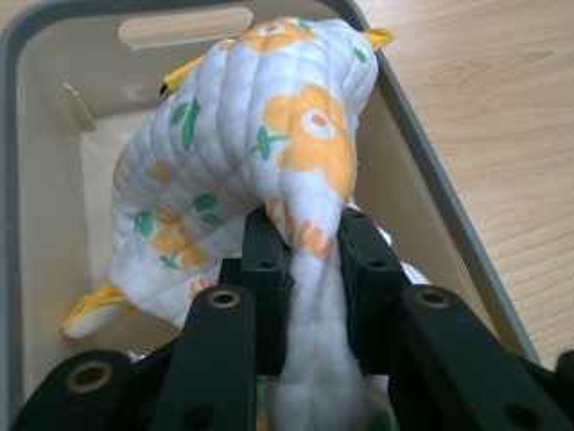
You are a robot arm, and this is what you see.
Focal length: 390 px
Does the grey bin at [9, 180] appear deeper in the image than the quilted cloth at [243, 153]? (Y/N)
Y.
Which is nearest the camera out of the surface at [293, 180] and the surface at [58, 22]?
The surface at [293, 180].
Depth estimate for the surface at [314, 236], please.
~82 mm.
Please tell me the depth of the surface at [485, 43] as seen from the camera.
~364 mm.
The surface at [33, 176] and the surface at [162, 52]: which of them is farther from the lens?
The surface at [162, 52].
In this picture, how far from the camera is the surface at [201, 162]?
~103 mm.
